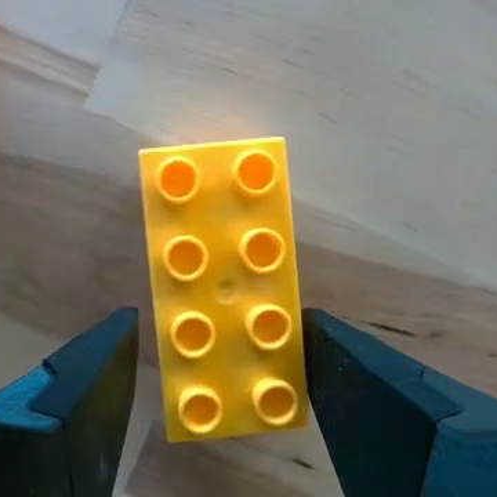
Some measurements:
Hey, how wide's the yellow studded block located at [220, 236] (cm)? around 3.1 cm
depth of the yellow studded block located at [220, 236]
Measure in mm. around 95 mm
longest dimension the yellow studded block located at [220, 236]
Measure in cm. around 6.2 cm
